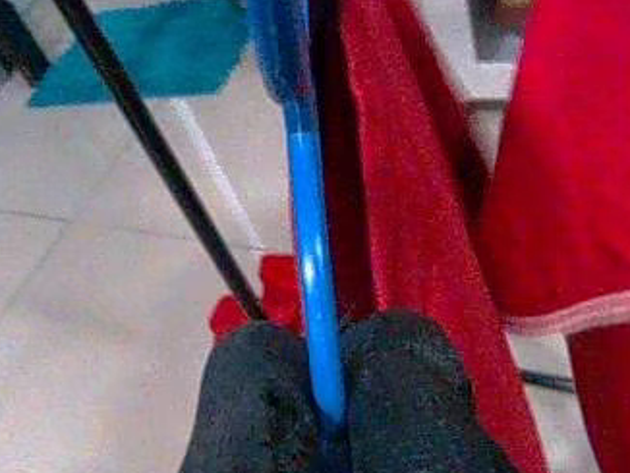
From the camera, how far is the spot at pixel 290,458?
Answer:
Approximately 2.7 inches.
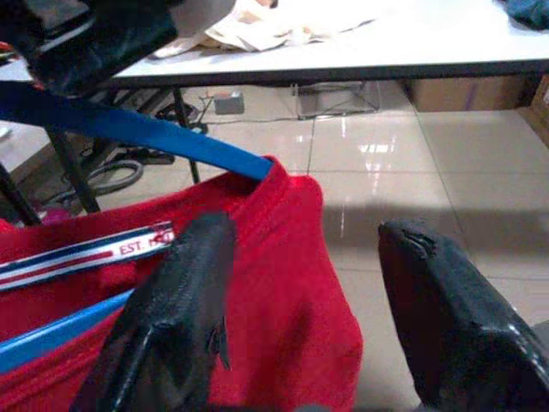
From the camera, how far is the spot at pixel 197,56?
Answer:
Approximately 24.3 inches.
